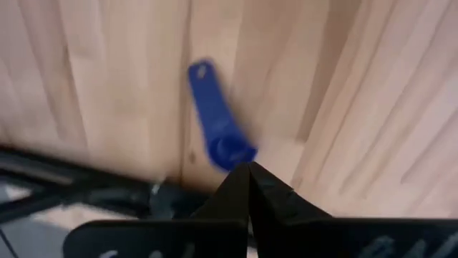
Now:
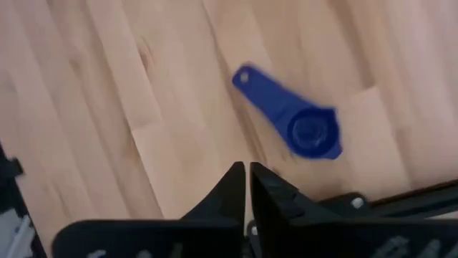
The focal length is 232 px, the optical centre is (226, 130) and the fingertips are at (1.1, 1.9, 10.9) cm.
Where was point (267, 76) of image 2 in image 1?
[220, 86]
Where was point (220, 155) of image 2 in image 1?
[152, 123]
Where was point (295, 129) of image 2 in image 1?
[218, 144]
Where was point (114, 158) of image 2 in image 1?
[45, 69]
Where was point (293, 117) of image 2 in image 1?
[221, 136]
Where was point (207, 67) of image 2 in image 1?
[169, 39]
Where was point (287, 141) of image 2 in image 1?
[208, 146]
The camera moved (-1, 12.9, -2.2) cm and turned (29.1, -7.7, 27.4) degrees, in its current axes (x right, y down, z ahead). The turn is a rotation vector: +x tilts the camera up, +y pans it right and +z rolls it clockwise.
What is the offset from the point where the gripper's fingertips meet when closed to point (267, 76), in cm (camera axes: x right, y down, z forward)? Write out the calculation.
Same point in image 1: (220, 86)
Lens distortion: small
With the camera's turn undone = (220, 86) rotated by (-29.1, 7.7, -27.4) degrees = (260, 203)
Disparity in y = 203 − 76 = 127 px
Pixels from centre = 203 − 130 = 73 px
Depth = (focal length × move down − pixels from centre × move ahead) / disparity = (232 × 12.9 − 73 × (-2.2)) / 127 = (2992.8 − (-160.6)) / 127 = 3153.4 / 127 = 24.8 cm
Right of the camera = (x − centre x) × depth / focal length = (267 − 226) × 24.8 / 232 = 4.4 cm
Down from the camera = (y − centre y) × depth / focal length = (76 − 130) × 24.8 / 232 = -5.8 cm
From the fingertips = (right, down, depth) − fingertips = (4.4, -5.8, 24.8) − (1.1, 1.9, 10.9) = (3.3, -7.7, 13.9) cm
Between the fingers? no
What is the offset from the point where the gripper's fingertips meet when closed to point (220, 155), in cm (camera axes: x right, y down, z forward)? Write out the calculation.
Same point in image 1: (152, 123)
Lens distortion: small
With the camera's turn undone = (152, 123) rotated by (-29.1, 7.7, -27.4) degrees = (212, 278)
Disparity in y = 278 − 155 = 123 px
Pixels from centre = 278 − 130 = 148 px
Depth = (focal length × move down − pixels from centre × move ahead) / disparity = (232 × 12.9 − 148 × (-2.2)) / 123 = (2992.8 − (-325.6)) / 123 = 3318.4 / 123 = 27.0 cm
Right of the camera = (x − centre x) × depth / focal length = (220 − 226) × 27.0 / 232 = -0.7 cm
Down from the camera = (y − centre y) × depth / focal length = (155 − 130) × 27.0 / 232 = 2.9 cm
From the fingertips = (right, down, depth) − fingertips = (-0.7, 2.9, 27.0) − (1.1, 1.9, 10.9) = (-1.8, 1.0, 16.1) cm
Between the fingers? no
